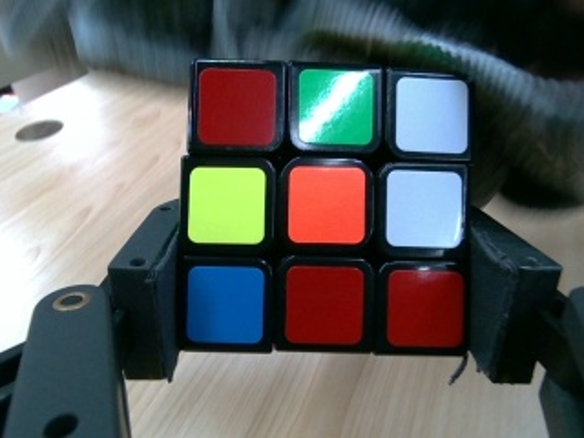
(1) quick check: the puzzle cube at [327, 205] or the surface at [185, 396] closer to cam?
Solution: the puzzle cube at [327, 205]
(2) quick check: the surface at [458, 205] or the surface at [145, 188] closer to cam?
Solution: the surface at [458, 205]
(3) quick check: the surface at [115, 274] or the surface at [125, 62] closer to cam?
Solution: the surface at [115, 274]
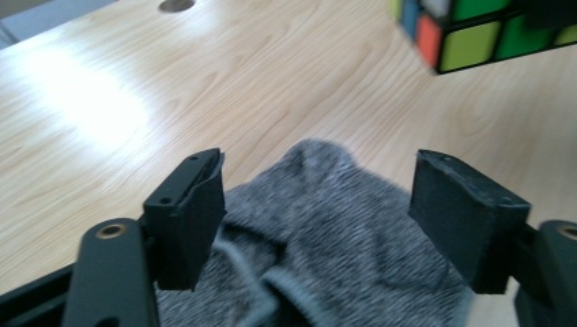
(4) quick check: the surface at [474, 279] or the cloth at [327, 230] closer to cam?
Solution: the surface at [474, 279]
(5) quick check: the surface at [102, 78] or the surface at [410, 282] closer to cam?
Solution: the surface at [410, 282]
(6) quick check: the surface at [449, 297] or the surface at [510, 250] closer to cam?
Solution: the surface at [510, 250]
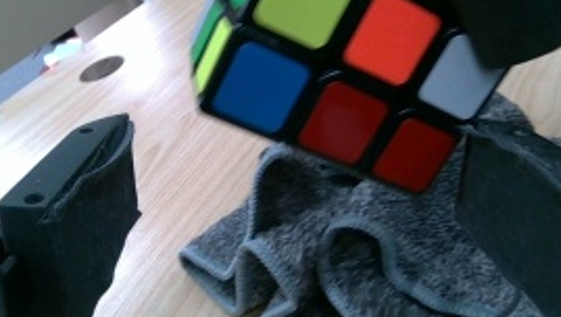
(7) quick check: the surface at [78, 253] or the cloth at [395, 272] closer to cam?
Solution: the surface at [78, 253]
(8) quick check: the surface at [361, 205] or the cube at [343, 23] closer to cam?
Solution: the cube at [343, 23]
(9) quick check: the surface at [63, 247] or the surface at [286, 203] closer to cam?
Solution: the surface at [63, 247]
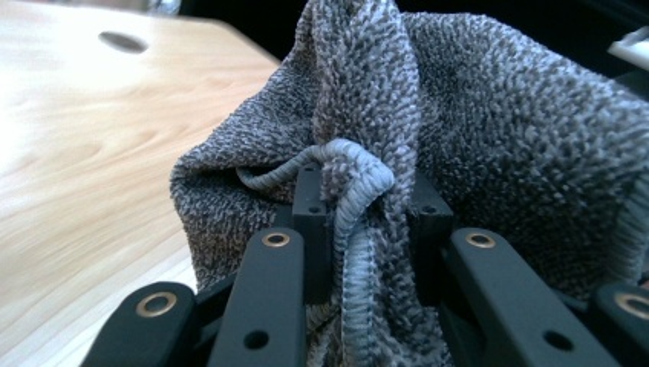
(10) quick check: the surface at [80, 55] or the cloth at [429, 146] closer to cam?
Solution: the cloth at [429, 146]
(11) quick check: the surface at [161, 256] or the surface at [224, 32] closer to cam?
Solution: the surface at [161, 256]
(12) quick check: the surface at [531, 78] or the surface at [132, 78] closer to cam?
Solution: the surface at [531, 78]
